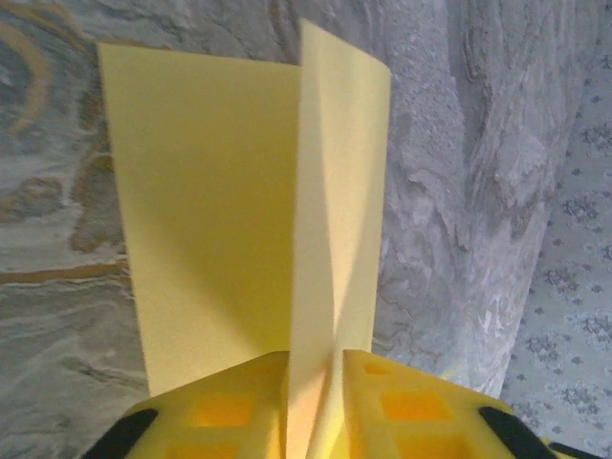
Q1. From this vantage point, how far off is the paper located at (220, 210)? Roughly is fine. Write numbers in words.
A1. nine centimetres

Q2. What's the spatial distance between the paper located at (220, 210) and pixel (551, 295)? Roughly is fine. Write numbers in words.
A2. sixty-seven centimetres

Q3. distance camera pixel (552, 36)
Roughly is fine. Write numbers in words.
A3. thirty-one centimetres

